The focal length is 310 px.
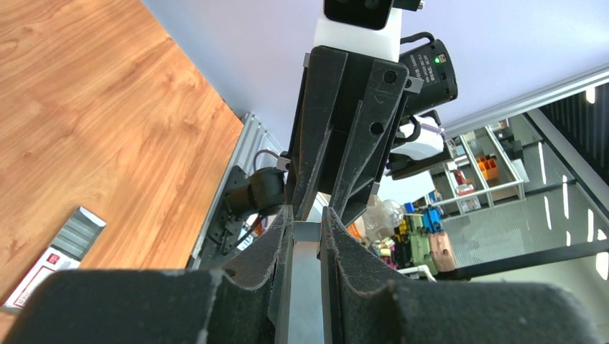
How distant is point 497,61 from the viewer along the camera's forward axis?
695 mm

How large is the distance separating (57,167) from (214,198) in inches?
10.74

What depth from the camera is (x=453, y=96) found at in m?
0.27

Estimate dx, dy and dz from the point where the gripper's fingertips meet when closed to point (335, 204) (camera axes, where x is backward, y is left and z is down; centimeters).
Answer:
(-1.4, -1.5, -0.2)

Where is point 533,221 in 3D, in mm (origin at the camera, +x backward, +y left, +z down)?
(-4126, -2995, 620)

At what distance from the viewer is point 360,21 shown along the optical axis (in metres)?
0.20

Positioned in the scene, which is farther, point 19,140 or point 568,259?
point 568,259

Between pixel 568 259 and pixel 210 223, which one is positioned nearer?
pixel 210 223

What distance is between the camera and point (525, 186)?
14.212ft

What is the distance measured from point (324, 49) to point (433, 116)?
1.262 feet

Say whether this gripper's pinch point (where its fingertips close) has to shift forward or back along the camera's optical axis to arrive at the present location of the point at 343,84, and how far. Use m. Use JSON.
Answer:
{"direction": "forward", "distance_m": 0.048}

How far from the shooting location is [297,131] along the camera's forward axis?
0.22m

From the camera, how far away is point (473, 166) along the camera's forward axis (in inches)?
178.90

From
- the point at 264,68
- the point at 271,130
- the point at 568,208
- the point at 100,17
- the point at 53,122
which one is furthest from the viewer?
the point at 568,208

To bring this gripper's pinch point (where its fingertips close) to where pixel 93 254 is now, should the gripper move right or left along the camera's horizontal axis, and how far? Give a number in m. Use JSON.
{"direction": "left", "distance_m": 0.274}

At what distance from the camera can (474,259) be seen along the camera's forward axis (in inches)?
165.95

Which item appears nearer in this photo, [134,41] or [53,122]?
[53,122]

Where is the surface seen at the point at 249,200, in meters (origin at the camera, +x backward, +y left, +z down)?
(-0.614, 0.120, 0.050)

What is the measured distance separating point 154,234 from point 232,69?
1.542 feet

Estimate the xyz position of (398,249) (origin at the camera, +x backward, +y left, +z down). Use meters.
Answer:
(-4.302, -1.221, 1.040)

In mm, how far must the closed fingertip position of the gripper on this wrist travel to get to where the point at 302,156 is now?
39

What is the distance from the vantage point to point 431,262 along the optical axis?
4104 millimetres

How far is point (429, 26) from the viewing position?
2.131ft

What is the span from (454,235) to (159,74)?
460.3cm

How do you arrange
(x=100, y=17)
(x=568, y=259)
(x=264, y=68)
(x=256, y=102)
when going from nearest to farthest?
(x=100, y=17)
(x=264, y=68)
(x=256, y=102)
(x=568, y=259)

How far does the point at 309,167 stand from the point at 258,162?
65.5 centimetres

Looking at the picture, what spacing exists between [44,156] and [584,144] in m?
5.41
